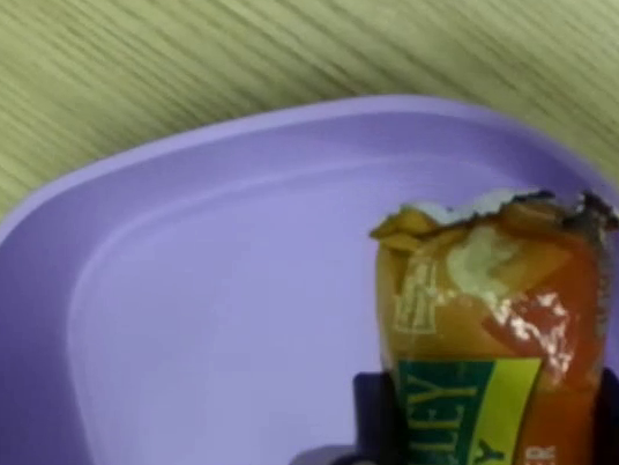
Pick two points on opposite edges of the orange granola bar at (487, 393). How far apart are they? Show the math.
Real span ≈ 3.5 cm
Edges: (393, 383), (594, 406)
Apparent span = sqrt((594 - 393)^2 + (406 - 383)^2) = 202 px
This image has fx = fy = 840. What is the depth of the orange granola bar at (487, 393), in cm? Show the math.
Distance = focal length * real span / apparent span = 840 * 3.5 / 202 = 14.6 cm
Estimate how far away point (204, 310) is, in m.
0.232
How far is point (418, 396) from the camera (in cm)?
14.9
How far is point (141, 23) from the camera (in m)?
0.213
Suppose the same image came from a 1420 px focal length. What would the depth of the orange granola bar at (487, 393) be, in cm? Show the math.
Distance = focal length * real span / apparent span = 1420 * 3.5 / 202 = 24.6 cm
